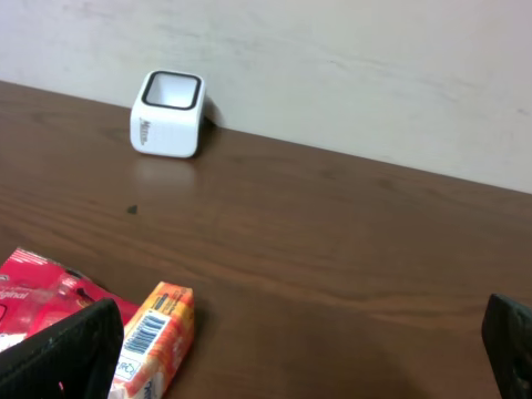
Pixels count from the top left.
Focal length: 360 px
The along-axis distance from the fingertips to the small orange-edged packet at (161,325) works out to 3.6 in.
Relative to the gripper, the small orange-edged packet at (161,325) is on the left.
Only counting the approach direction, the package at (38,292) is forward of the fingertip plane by 4.5 in.
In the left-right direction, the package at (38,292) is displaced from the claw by 6.7 in to the left.
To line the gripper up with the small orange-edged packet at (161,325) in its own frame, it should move 3.2 in to the left and 3.4 in down.
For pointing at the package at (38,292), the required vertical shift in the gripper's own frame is down.
